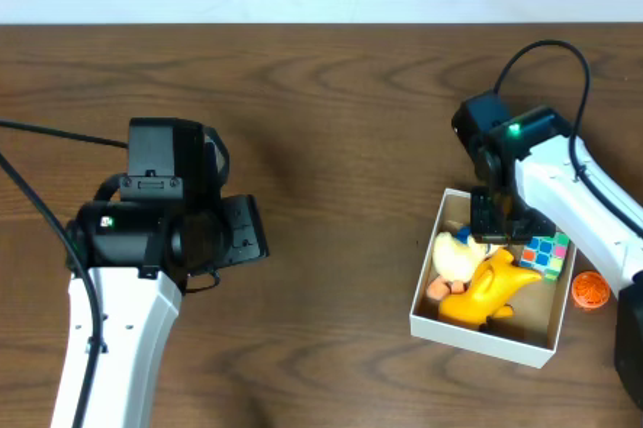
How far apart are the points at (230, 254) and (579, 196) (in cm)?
33.9
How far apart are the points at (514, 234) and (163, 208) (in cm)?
43.3
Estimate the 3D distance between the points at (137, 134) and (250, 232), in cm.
15.7
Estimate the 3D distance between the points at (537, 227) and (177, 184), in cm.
42.7
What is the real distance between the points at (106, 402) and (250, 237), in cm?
26.2
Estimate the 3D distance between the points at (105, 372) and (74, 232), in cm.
11.0
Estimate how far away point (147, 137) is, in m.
0.529
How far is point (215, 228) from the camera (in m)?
0.607
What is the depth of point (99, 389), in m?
0.423
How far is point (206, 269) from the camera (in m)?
0.657
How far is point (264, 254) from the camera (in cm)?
67.5
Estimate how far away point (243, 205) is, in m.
0.653
